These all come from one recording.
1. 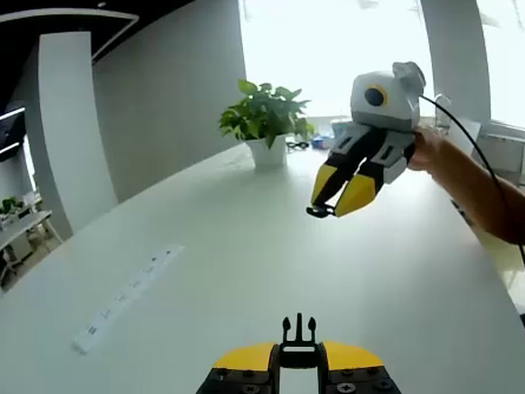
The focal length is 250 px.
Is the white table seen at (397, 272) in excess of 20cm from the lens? Yes
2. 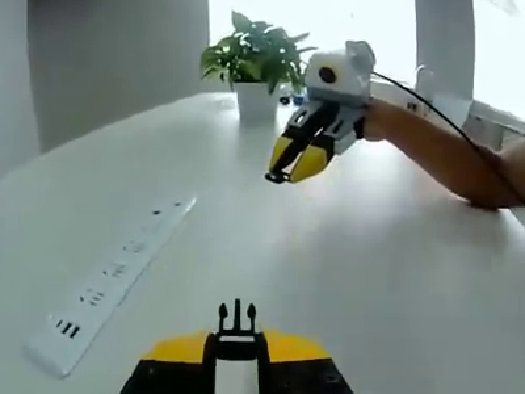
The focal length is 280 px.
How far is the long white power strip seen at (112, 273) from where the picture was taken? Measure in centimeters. About 24.7cm
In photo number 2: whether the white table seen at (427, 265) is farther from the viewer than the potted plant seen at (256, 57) No
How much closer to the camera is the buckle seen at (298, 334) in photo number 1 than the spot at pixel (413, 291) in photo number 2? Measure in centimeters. 12.1cm
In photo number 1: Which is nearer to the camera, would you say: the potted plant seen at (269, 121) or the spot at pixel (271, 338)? The spot at pixel (271, 338)
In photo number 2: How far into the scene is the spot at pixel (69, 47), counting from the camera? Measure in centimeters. About 201.7cm
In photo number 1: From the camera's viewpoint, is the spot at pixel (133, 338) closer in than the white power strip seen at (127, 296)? Yes
